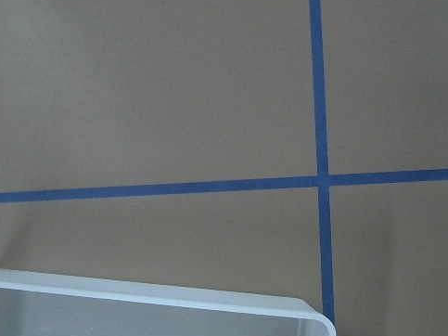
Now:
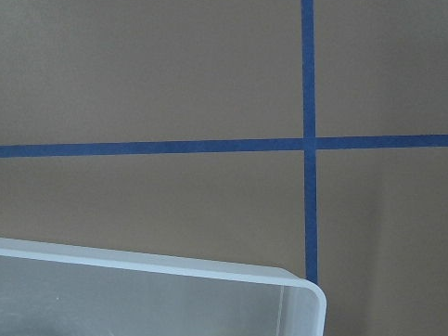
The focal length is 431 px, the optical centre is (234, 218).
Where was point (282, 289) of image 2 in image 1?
[299, 320]
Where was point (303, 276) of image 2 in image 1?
[320, 306]
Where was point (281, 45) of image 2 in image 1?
[293, 91]
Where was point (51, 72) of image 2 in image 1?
[86, 123]
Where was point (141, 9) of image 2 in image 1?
[165, 64]
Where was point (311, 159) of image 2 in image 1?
[324, 195]
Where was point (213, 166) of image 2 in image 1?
[233, 204]
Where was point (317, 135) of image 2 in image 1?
[330, 172]
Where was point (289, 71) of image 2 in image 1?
[302, 115]
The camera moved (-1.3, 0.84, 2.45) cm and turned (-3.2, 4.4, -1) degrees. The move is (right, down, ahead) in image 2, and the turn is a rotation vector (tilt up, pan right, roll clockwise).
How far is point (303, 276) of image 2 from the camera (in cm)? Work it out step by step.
Same point in image 1: (320, 306)
Lens distortion: small
Corrected for the turn = (320, 306) rotated by (3.2, -4.4, 1) degrees = (284, 281)
Disparity in x = 284 − 303 = -19 px
Pixels from centre = 284 − 234 = 50 px
Depth = (focal length × move right − pixels from centre × move ahead) / disparity = (431 × (-1.3) − 50 × 2.45) / (-19) = (-560.3 − 122.5) / (-19) = -682.8 / (-19) = 35.9 cm
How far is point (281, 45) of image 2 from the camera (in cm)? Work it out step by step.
Same point in image 1: (293, 91)
Lens distortion: small
Corrected for the turn = (293, 91) rotated by (3.2, -4.4, 1) degrees = (263, 66)
Disparity in y = 66 − 45 = 21 px
Pixels from centre = 66 − 218 = -152 px
Depth = (focal length × move down − pixels from centre × move ahead) / disparity = (431 × 0.84 − (-152) × 2.45) / 21 = (362.04 − (-372.4)) / 21 = 734.44 / 21 = 35.0 cm
